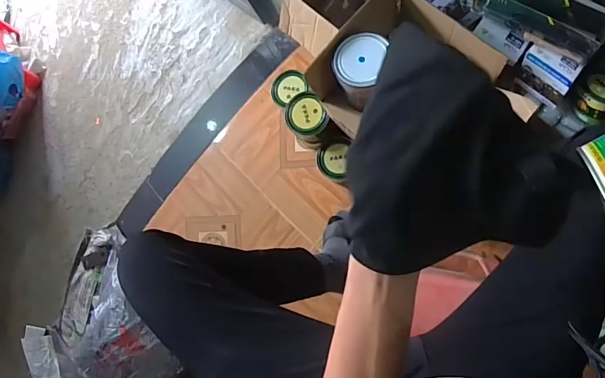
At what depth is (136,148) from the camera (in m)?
1.282

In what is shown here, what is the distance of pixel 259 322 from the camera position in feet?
1.876

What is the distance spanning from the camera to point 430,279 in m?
0.646

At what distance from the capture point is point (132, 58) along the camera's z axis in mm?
1339

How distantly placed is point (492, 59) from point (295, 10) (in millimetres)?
457

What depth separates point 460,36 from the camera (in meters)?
0.712

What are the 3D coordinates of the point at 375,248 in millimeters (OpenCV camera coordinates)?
(55, 45, 326)

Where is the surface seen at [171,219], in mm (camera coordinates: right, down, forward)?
(-372, 88, 1173)

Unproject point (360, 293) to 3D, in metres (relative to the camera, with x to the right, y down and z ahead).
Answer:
(0.045, 0.086, 0.352)

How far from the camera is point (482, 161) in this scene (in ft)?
0.920

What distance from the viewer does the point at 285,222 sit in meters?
1.099

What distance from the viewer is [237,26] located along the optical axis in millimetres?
1244

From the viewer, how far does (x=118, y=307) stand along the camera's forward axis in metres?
0.923
